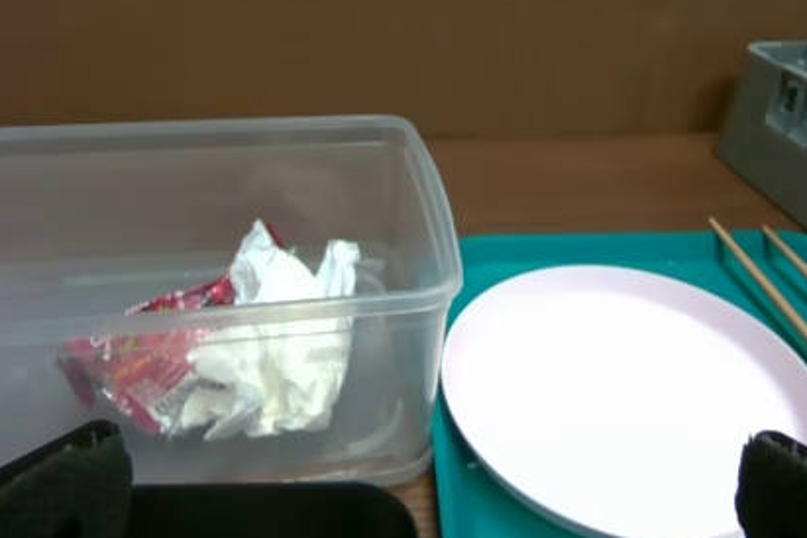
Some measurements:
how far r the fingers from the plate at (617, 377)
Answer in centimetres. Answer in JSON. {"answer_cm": 26.1}
